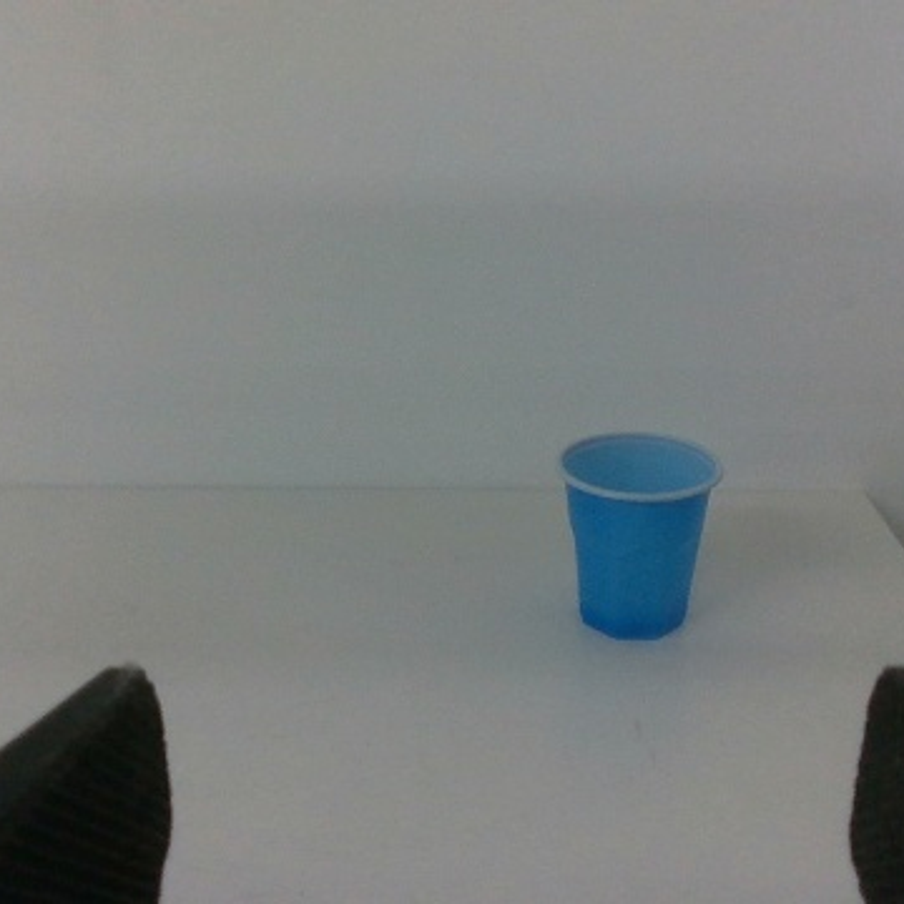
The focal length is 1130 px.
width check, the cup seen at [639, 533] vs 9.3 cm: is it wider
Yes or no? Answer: No.
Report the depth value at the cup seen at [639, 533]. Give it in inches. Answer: 18.6 in.
